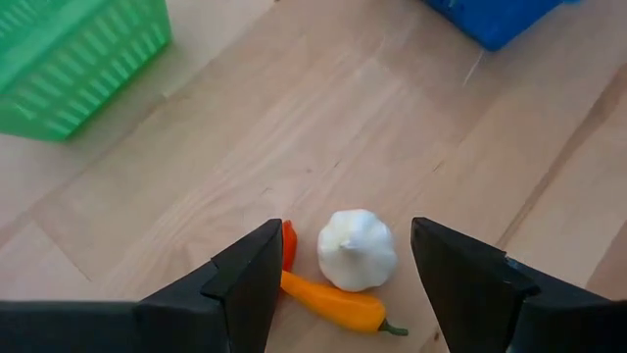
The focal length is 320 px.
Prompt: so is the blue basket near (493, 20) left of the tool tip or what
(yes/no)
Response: no

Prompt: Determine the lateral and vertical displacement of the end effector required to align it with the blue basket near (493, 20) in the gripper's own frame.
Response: 8.8 cm to the right, 7.9 cm up

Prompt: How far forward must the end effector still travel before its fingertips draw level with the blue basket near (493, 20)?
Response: approximately 9.8 cm

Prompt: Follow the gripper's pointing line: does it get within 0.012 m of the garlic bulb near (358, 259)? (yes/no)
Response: no

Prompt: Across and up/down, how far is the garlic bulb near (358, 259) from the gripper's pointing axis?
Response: 0.8 cm to the right, 2.3 cm down

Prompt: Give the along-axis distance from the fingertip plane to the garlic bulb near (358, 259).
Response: approximately 2.0 cm

